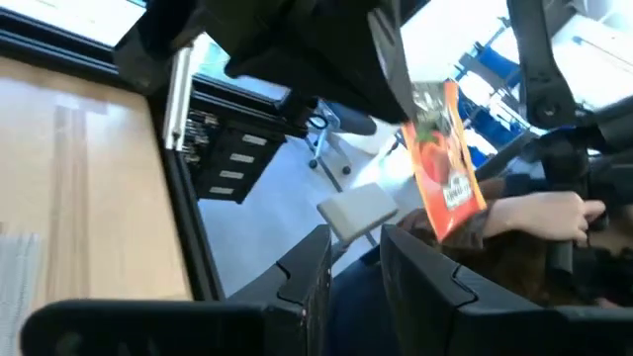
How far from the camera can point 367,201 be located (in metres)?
0.70

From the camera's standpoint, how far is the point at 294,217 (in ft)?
5.82

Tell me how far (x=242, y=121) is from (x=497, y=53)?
281.5 centimetres

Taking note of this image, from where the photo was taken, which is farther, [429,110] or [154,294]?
[154,294]

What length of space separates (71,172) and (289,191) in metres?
1.64

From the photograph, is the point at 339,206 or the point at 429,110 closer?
the point at 429,110

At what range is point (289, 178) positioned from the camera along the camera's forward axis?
201.7 cm

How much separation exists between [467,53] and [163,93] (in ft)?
9.58

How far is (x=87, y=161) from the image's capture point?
303mm

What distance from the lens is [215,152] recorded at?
1.759 feet

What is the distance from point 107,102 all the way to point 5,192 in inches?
6.69

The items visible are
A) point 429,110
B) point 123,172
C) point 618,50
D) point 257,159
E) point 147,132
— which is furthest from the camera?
point 618,50

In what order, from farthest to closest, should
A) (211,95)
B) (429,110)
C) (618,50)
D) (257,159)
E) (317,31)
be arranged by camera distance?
(618,50) > (257,159) > (211,95) > (429,110) > (317,31)

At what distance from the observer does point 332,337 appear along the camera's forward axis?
660mm

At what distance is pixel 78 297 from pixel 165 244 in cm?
7.9

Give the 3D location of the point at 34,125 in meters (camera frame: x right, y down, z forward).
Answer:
(-0.267, -0.053, 0.296)

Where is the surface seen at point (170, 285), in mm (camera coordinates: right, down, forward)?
(-126, 88, 269)

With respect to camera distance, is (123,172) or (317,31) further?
(123,172)

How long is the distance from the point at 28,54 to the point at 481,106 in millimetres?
2973

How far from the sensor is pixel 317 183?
219.0cm

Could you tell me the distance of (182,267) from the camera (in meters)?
0.29

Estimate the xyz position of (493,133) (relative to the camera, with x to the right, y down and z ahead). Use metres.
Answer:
(1.474, -0.412, 2.704)

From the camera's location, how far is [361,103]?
0.445 ft
